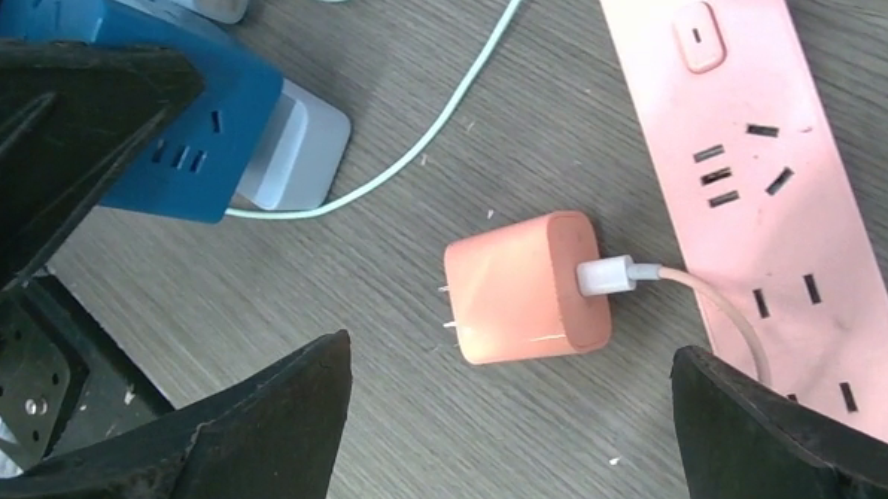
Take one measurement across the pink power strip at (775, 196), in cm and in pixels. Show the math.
Real size ≈ 4.4 cm
Edge pixels: (675, 232), (845, 173)
Size in pixels = √((845 − 675)² + (232 − 173)²) = 180 px
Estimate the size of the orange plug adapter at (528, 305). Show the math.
Real size ≈ 4.1 cm
Edge pixels: (513, 223), (538, 358)
Size in pixels = √((538 − 513)² + (358 − 223)²) = 137 px
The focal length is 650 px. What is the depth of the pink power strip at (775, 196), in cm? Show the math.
Distance = focal length × real size / size in pixels = 650 × 4.4 / 180 = 15.9 cm
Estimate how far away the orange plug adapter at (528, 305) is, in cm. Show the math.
Distance = focal length × real size / size in pixels = 650 × 4.1 / 137 = 19.5 cm
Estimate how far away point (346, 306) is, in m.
0.262
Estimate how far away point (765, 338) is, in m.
0.166
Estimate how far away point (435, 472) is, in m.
0.248
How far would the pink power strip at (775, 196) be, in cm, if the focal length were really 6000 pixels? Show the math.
Distance = focal length × real size / size in pixels = 6000 × 4.4 / 180 = 146.7 cm
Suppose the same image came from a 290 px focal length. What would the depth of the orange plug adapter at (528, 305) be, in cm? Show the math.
Distance = focal length × real size / size in pixels = 290 × 4.1 / 137 = 8.7 cm
